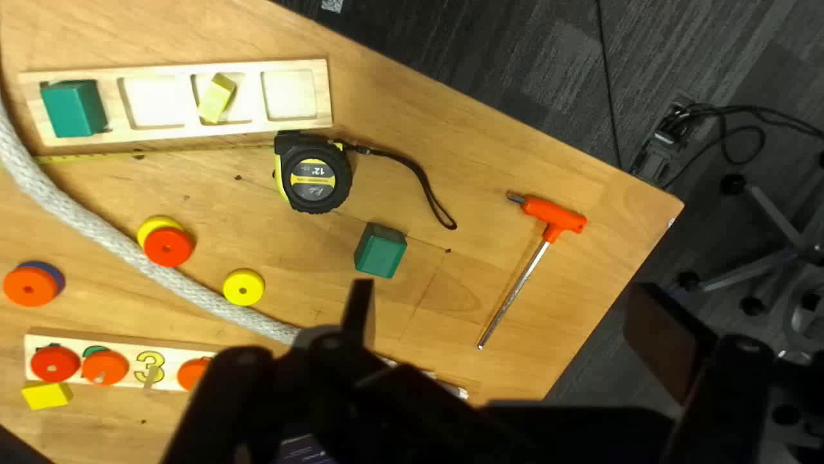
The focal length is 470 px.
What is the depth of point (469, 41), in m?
1.19
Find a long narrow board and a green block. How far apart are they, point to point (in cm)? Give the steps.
Long narrow board: at (150, 94), depth ≈ 36.1 cm
Green block: at (382, 247), depth ≈ 43.7 cm
Gap across the image ≈ 20.9 cm
Depth gap = 43.7 - 36.1 = 7.6 cm
Total distance = sqrt(gap across the image^2 + depth gap^2) = sqrt(20.9^2 + 7.6^2) = 22.2 cm
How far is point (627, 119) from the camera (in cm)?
136.8
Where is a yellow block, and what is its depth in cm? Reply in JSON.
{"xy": [47, 395], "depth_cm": 45.8}
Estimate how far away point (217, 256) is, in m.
0.44
